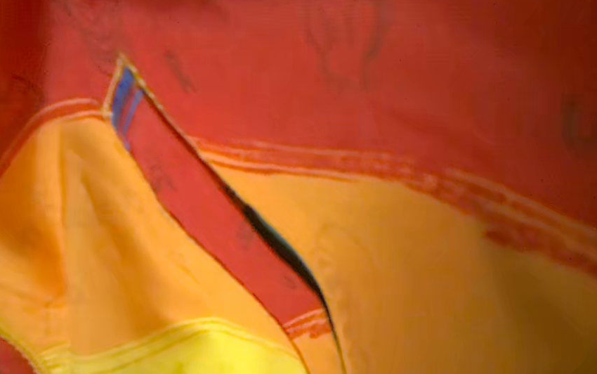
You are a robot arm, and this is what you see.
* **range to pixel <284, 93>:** 9cm
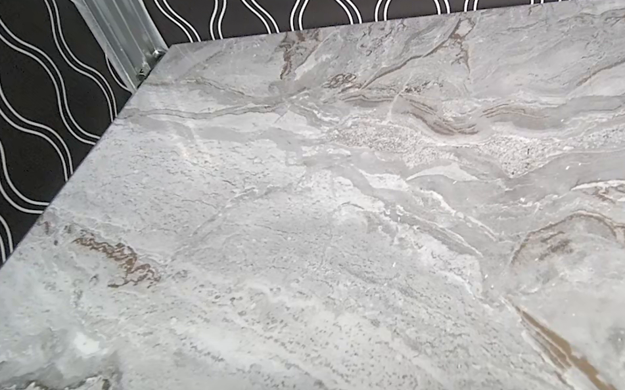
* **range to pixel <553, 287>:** 17cm
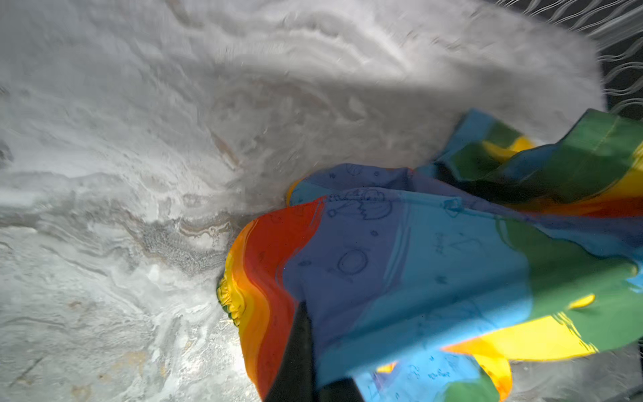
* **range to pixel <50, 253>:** 21cm
